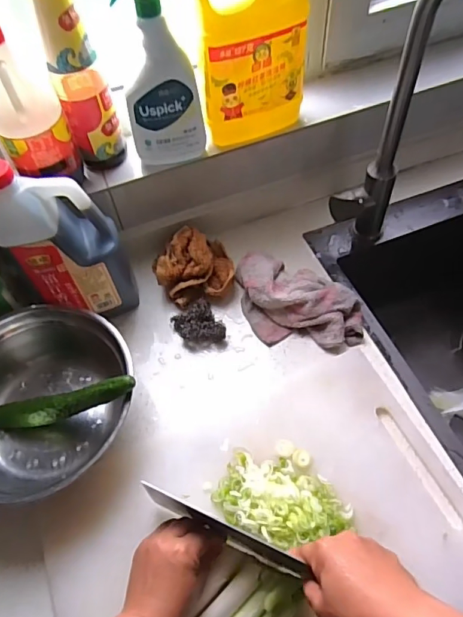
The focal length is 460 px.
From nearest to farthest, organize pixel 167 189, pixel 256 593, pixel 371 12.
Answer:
pixel 256 593 < pixel 371 12 < pixel 167 189

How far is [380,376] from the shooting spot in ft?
2.085

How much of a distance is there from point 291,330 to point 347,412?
146mm

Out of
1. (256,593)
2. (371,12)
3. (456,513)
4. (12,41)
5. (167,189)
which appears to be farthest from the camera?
(167,189)

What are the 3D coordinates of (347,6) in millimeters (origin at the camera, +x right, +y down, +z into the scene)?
(178, -465, 726)

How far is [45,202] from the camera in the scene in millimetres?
556

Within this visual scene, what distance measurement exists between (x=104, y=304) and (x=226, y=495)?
32.4cm

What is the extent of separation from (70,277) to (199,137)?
276mm

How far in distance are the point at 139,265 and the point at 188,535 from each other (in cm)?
44.1

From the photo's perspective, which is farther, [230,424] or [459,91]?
[459,91]

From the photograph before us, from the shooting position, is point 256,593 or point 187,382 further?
point 187,382

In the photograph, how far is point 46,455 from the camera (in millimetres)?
604

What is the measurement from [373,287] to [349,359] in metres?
0.500

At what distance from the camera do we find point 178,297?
2.341 ft

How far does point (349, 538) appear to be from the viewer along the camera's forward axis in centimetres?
41.4

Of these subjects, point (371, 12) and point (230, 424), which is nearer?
point (230, 424)

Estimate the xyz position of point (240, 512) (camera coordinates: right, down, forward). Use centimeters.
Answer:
(1.0, 23.3, 52.6)

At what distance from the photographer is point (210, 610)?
46.2 cm

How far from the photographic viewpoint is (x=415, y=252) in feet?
3.540

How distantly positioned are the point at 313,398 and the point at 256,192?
14.15 inches

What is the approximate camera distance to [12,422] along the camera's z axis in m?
0.607

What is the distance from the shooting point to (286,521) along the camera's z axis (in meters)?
0.509

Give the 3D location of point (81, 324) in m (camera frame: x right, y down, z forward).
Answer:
(-0.195, 0.021, 0.592)
